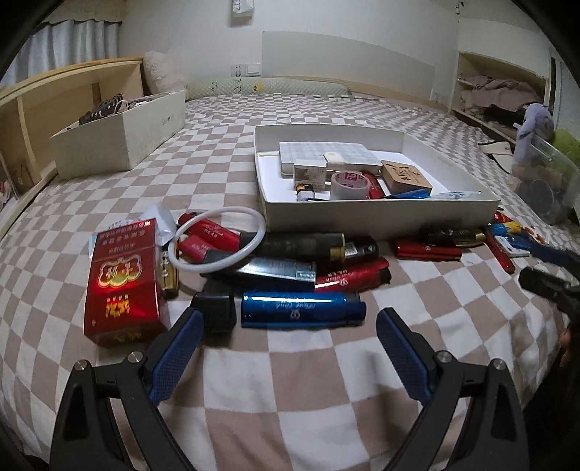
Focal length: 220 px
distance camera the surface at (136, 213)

21.2 cm.

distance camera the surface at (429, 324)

13.0 cm.

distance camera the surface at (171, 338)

7.9 cm.

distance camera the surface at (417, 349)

7.1 cm.

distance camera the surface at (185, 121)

52.2 cm.

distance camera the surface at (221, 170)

30.8 cm.

